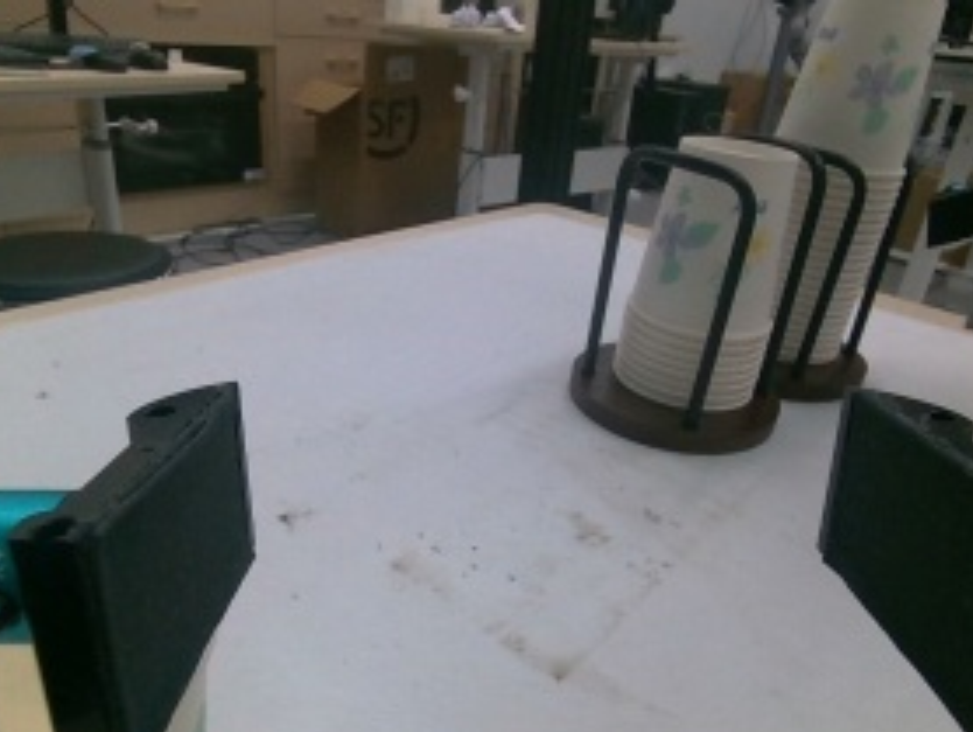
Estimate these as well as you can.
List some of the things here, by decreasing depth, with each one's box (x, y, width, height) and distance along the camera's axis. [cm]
cardboard box: [721, 70, 73, 63]; 425.1 cm
cardboard box: [294, 46, 172, 192]; 257.6 cm
white desk: [382, 21, 300, 193]; 234.4 cm
black wire cup holder: [770, 147, 144, 256]; 42.0 cm
paper cup: [777, 0, 171, 172]; 36.9 cm
black wire cup holder: [570, 147, 210, 308]; 35.8 cm
paper cup: [630, 137, 168, 196]; 35.1 cm

